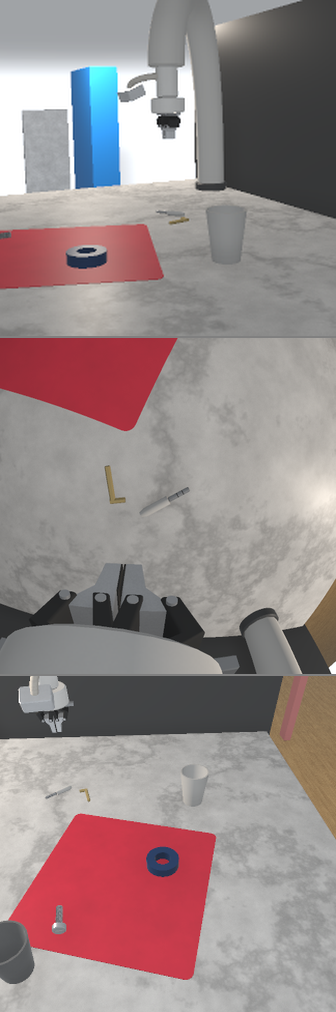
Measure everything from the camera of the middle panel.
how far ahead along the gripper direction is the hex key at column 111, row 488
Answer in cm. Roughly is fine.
About 17 centimeters.
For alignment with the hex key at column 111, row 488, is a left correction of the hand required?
Yep.
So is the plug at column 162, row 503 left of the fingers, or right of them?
Right.
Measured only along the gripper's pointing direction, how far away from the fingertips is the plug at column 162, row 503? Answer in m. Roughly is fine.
About 0.17 meters.
